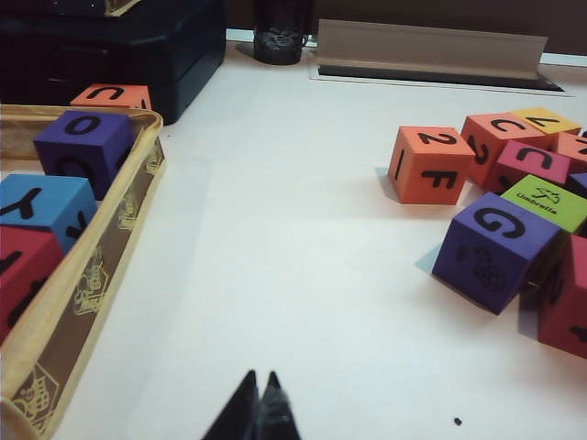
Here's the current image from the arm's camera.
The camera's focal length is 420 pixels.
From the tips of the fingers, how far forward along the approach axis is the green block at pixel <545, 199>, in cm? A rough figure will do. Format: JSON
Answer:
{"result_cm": 20}
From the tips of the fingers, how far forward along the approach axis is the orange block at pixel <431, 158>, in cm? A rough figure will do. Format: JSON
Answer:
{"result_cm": 26}
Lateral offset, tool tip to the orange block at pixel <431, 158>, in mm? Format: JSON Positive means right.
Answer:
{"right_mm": 112}
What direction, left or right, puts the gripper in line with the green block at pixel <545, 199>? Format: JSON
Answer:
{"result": "right"}
